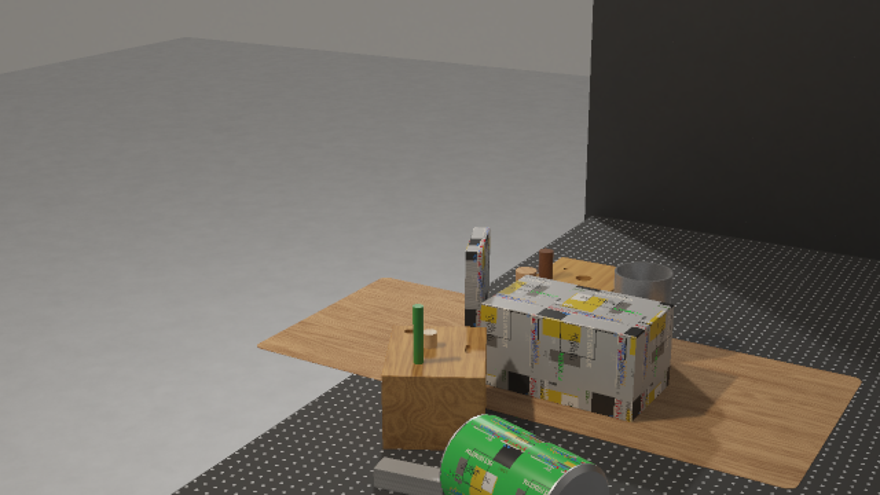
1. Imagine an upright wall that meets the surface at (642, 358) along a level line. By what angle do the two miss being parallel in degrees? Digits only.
0
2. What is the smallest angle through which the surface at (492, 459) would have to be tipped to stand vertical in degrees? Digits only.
48
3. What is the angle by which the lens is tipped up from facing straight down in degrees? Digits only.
71
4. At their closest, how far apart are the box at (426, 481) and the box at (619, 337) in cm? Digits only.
18.1
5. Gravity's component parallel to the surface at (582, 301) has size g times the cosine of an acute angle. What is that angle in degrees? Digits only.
90
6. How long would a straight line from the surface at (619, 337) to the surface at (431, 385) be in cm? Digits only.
17.4
